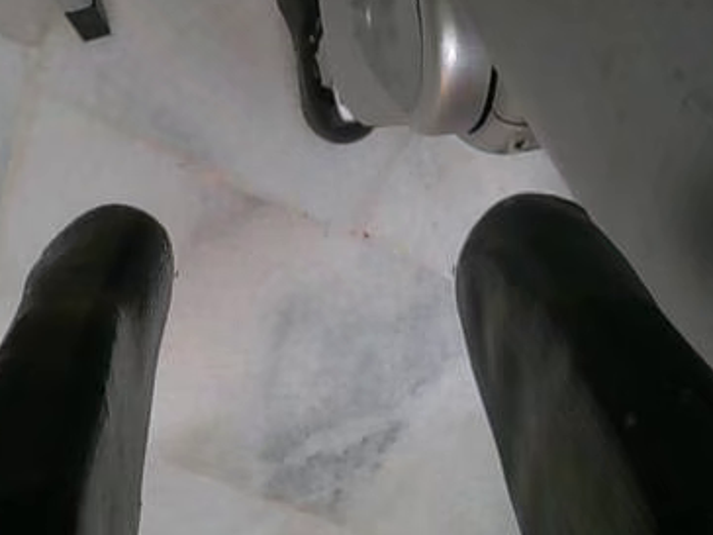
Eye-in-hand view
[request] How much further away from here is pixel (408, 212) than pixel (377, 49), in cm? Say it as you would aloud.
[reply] thirty-three centimetres
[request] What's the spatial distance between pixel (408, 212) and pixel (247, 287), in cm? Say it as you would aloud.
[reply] fourteen centimetres
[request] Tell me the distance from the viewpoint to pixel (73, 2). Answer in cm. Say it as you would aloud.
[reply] fifty-two centimetres
